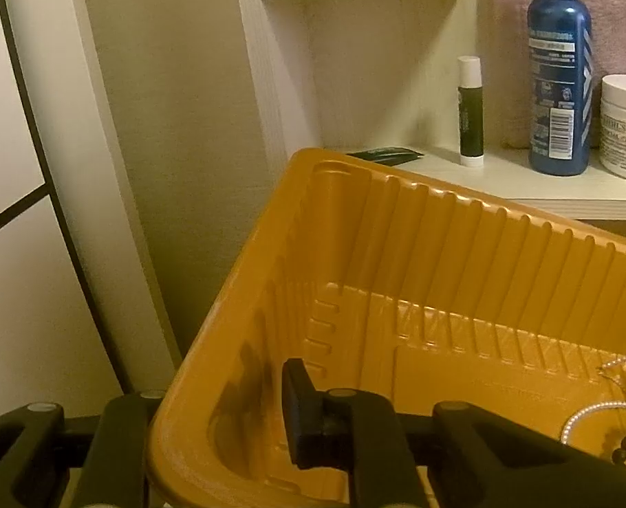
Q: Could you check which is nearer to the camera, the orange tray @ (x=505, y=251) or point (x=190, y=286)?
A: orange tray @ (x=505, y=251)
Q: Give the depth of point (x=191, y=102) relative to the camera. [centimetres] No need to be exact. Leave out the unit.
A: 39
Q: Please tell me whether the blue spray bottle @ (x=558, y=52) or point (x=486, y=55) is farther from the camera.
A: point (x=486, y=55)
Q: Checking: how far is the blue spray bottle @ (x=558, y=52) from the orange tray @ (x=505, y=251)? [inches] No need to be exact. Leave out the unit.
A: 5
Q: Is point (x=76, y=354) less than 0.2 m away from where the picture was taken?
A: no
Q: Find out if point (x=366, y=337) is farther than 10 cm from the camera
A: yes
